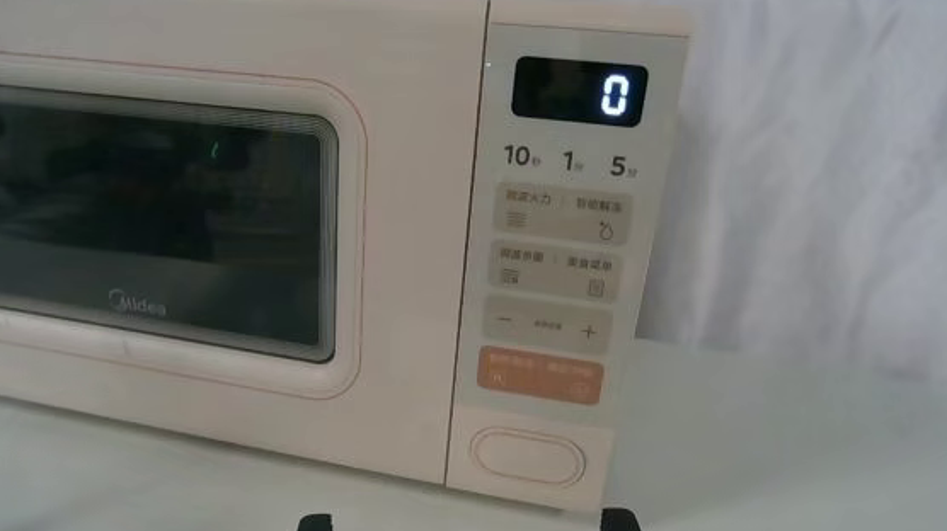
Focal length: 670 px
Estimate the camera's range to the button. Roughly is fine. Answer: It's roughly 0.33 m from the lens.
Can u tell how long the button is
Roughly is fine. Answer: 0.06 m end to end.
